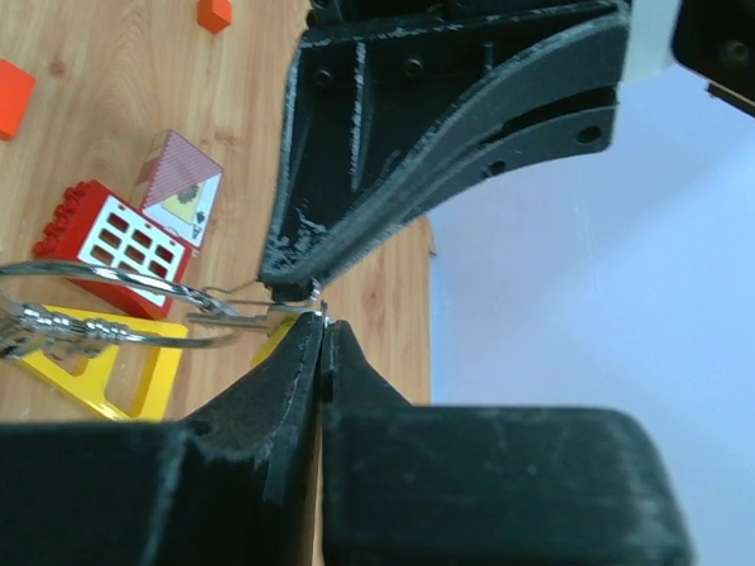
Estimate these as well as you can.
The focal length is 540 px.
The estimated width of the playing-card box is 6.8 cm.
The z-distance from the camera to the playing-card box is 46.0 cm.
